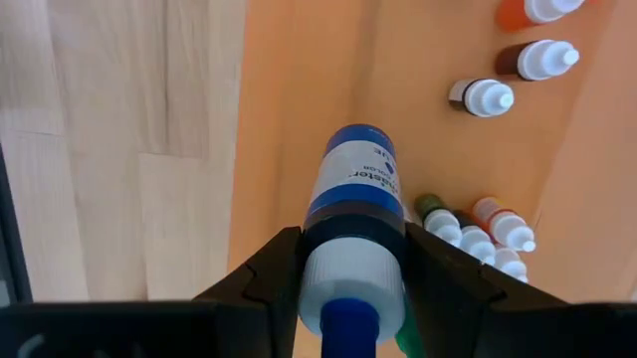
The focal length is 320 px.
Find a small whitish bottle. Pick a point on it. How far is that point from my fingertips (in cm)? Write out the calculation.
Where the fingertips would meet: pixel (351, 235), depth ≈ 10.9 cm
Small whitish bottle: pixel (510, 230), depth ≈ 16.1 cm
Forward = object depth − fingertip depth = 16.1 − 10.9 = 5.2 cm
Right of the fingertips ≈ 8.5 cm
Down from the fingertips ≈ 0.7 cm
Straight-line distance = √(forward² + right² + down²) = √(5.2² + 8.5² + 0.7²) = 10.0 cm
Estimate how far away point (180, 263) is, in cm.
22.2
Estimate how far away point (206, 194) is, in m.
0.20
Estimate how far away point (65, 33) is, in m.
0.18
